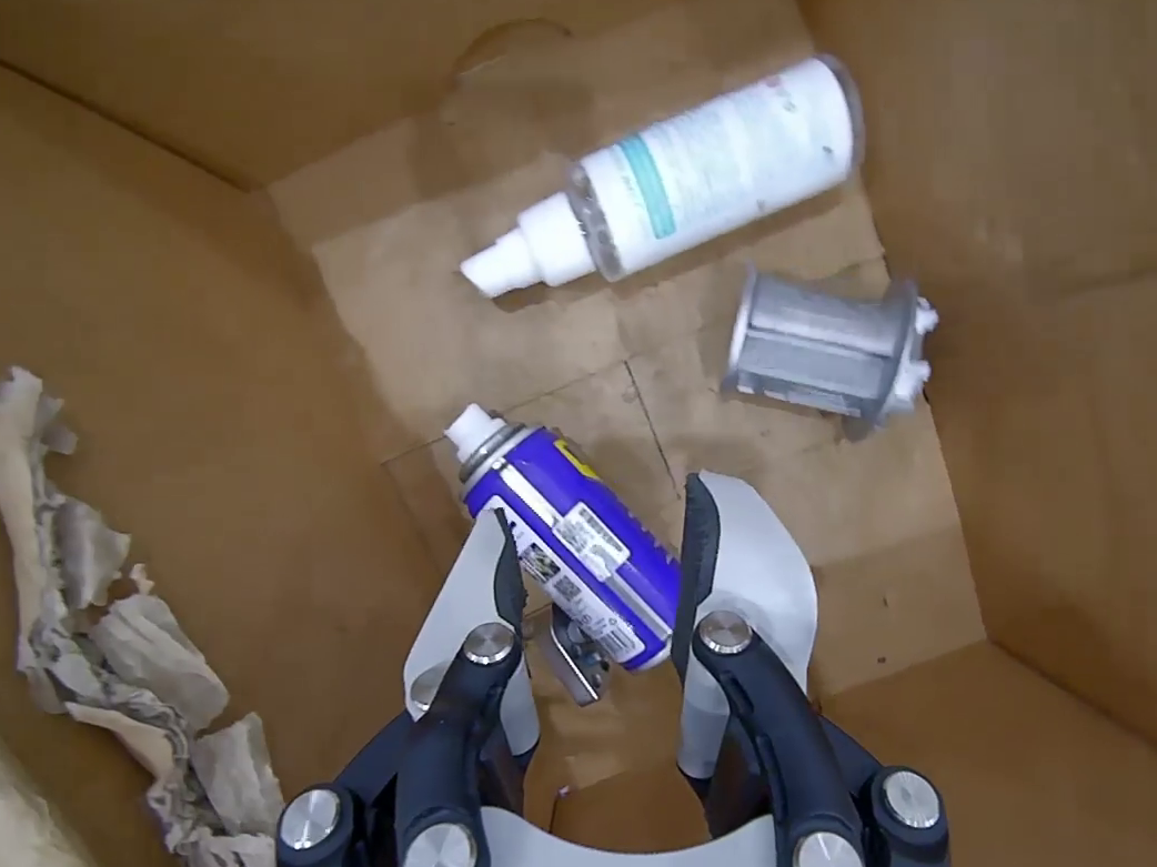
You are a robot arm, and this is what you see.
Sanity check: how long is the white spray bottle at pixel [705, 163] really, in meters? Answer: 0.144 meters
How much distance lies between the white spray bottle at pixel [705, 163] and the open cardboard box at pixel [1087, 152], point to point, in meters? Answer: 0.103 meters
